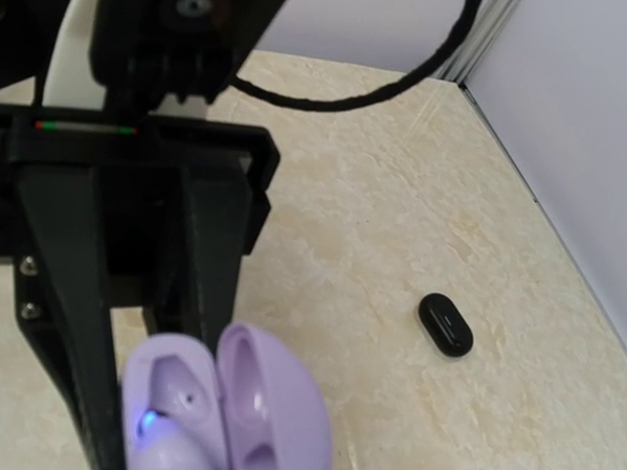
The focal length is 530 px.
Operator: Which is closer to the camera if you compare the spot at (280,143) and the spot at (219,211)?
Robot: The spot at (219,211)
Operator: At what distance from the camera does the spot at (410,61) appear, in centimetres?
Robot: 87.9 centimetres
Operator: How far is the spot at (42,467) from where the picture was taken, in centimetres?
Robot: 30.5 centimetres
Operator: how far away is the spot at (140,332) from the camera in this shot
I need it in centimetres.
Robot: 39.2 centimetres
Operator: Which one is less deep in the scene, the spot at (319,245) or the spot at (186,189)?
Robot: The spot at (186,189)
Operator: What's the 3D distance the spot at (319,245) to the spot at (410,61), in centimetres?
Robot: 50.0 centimetres
